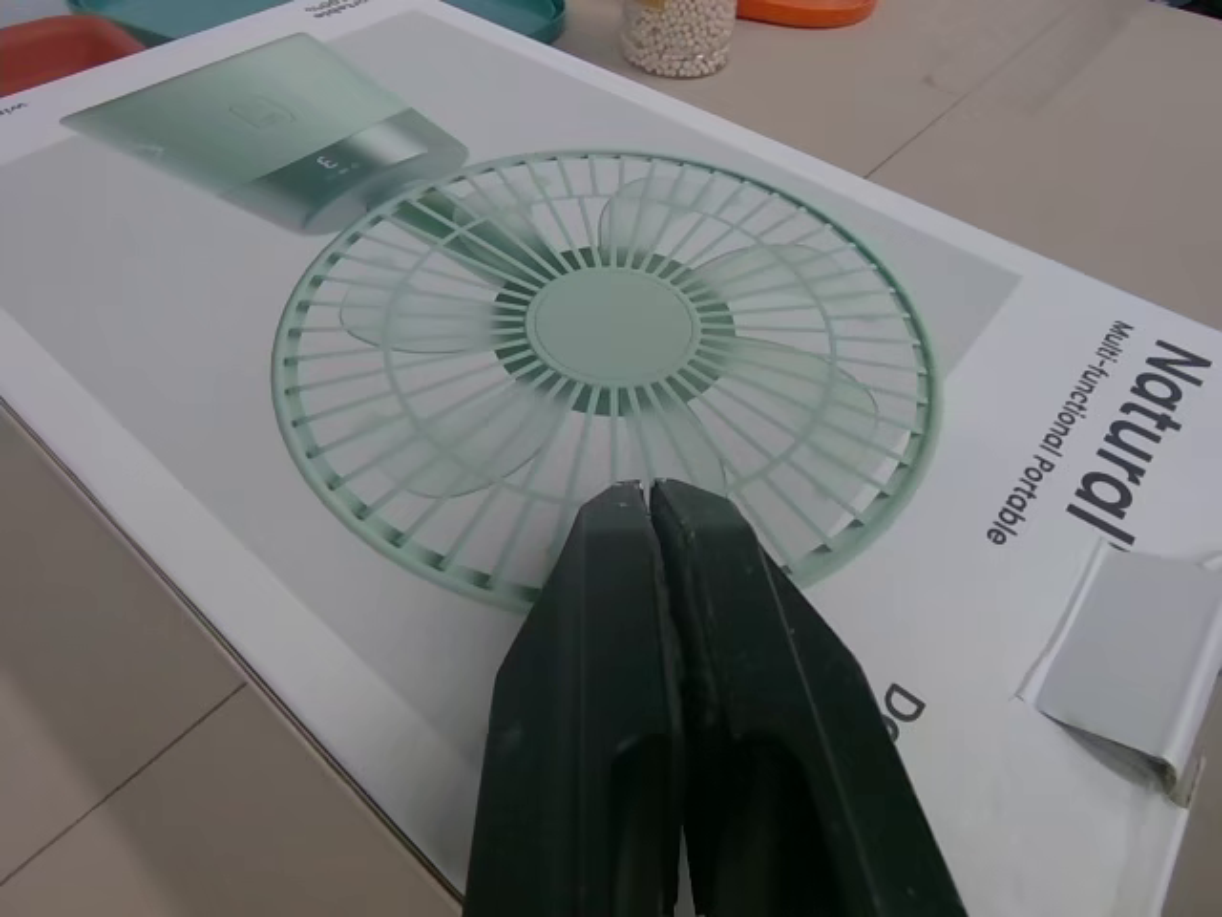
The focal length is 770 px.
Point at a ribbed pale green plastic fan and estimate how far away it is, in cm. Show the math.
Pixel: (541, 329)
Edge pixels: (275, 398), (928, 350)
Size in pixels = √((928 − 275)² + (398 − 350)²) = 655 px
True size ≈ 10.8 cm
Depth = focal length × true size ÷ size in pixels = 770 × 10.8 ÷ 655 = 12.7 cm
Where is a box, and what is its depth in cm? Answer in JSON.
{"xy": [379, 277], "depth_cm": 13.7}
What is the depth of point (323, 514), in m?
0.106
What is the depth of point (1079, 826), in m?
0.086
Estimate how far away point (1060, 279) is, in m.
0.147
